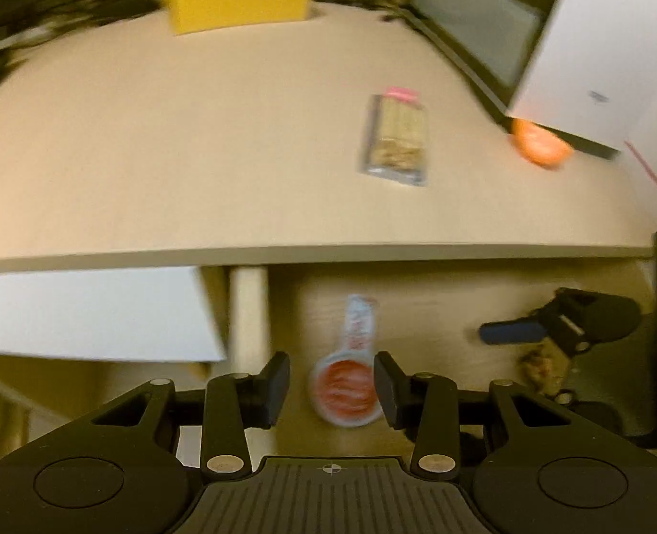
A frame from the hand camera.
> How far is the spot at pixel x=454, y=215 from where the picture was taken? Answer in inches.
9in
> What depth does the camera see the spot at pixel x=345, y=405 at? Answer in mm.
266mm
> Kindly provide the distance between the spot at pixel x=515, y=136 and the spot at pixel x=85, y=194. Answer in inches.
14in
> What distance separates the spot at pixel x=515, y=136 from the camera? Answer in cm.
30cm
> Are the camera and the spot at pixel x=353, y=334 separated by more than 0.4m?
No
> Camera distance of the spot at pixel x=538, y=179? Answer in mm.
272mm
